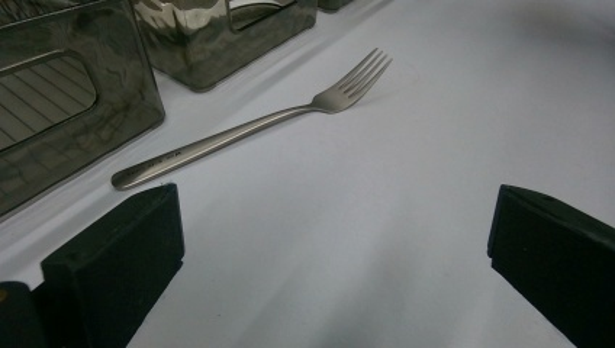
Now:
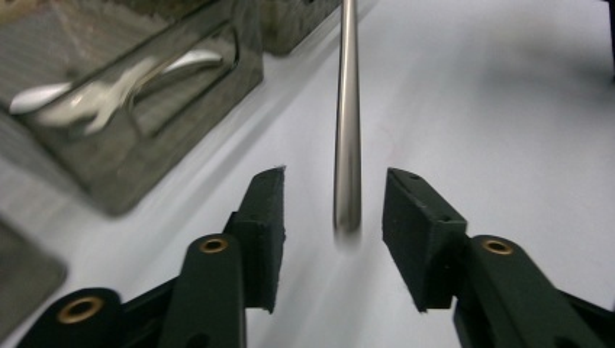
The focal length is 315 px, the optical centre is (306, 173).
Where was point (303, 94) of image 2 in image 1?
[346, 38]
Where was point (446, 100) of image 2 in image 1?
[465, 53]
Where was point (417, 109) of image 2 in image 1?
[440, 56]
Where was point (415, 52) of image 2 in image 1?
[444, 20]
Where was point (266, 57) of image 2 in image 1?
[319, 11]
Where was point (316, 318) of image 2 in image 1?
[346, 164]
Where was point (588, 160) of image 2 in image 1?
[584, 102]
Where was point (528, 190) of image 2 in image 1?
[527, 115]
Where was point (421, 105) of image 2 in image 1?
[444, 54]
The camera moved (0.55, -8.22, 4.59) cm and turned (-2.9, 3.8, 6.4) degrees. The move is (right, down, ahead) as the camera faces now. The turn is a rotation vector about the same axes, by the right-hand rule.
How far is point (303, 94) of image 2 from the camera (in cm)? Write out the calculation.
Same point in image 1: (346, 38)
Lens distortion: small
With the camera's turn undone = (346, 38) rotated by (2.9, -3.8, -6.4) degrees = (309, 17)
Shift in y = 17 - 94 = -77 px
Pixels from centre = 17 - 173 = -156 px
Depth = (focal length × move down - pixels from centre × move ahead) / shift = (315 × (-8.22) - (-156) × 4.59) / (-77) = (-2589.3 - (-716.04)) / (-77) = -1873.26 / (-77) = 24.3 cm
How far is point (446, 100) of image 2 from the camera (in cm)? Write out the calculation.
Same point in image 1: (465, 53)
Lens distortion: small
With the camera's turn undone = (465, 53) rotated by (2.9, -3.8, -6.4) degrees = (428, 22)
Shift in y = 22 - 100 = -78 px
Pixels from centre = 22 - 173 = -151 px
Depth = (focal length × move down - pixels from centre × move ahead) / shift = (315 × (-8.22) - (-151) × 4.59) / (-78) = (-2589.3 - (-693.09)) / (-78) = -1896.21 / (-78) = 24.3 cm
